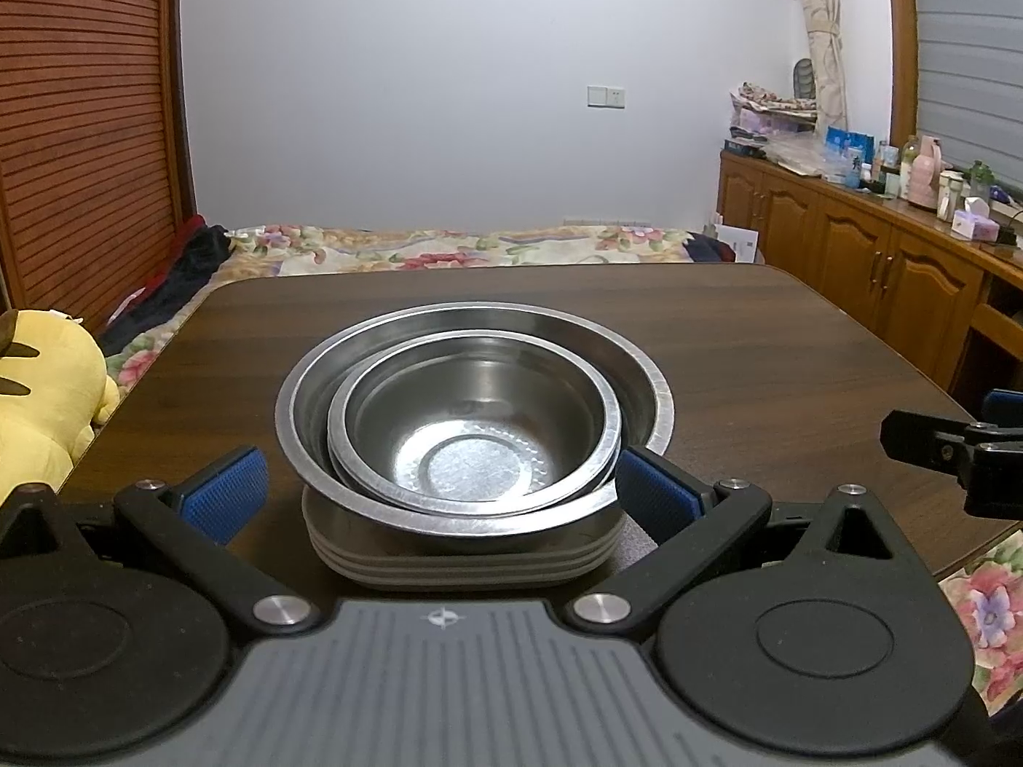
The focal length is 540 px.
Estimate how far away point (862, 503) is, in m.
0.07
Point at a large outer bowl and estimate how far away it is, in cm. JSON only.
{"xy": [636, 380], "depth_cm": 25.6}
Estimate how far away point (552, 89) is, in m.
2.13
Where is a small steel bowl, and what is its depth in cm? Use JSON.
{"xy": [475, 423], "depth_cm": 29.1}
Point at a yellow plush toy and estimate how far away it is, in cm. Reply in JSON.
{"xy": [17, 403], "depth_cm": 53.4}
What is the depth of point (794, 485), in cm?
26.3
